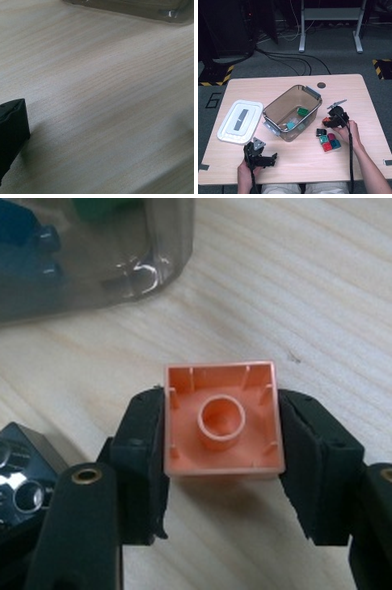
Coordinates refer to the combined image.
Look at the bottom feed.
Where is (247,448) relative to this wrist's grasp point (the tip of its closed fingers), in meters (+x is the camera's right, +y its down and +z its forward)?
(0.007, 0.008, -0.018)

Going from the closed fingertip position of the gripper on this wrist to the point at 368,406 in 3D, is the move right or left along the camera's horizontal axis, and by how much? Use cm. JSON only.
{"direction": "right", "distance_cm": 5.2}

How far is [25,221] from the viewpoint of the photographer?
0.132 metres

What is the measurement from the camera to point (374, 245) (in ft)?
0.466

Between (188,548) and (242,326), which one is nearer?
(188,548)

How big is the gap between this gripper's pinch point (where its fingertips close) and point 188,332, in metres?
0.038

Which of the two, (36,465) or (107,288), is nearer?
(36,465)

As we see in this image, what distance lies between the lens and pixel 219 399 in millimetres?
93

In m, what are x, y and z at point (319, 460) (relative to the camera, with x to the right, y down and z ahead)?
(0.025, 0.013, 0.072)

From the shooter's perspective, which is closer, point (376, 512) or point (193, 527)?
point (376, 512)

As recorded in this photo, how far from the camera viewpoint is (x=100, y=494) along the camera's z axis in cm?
6.3

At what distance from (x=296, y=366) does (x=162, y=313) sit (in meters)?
0.054

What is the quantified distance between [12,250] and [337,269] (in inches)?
4.89

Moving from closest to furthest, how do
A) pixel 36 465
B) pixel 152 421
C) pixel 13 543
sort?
pixel 13 543 < pixel 152 421 < pixel 36 465

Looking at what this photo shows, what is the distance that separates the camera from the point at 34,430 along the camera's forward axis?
0.118 m

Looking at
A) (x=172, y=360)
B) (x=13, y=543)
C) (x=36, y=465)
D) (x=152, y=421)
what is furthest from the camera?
(x=172, y=360)

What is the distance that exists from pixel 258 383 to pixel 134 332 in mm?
57

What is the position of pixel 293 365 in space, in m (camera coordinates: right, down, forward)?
(0.035, -0.010, 0.128)

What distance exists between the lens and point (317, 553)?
10.9 cm

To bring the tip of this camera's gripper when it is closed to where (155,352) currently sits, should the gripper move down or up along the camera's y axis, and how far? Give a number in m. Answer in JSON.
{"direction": "up", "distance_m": 0.022}

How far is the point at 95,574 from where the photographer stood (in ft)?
0.156

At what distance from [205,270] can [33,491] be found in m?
0.101

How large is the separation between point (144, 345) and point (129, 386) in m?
0.017

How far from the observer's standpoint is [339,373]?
0.126 meters

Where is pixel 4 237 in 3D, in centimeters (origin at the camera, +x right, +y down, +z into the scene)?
(-7.1, -5.8, 12.9)

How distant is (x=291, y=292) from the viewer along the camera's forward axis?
0.137 metres

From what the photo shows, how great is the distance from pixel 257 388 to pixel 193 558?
0.056 meters
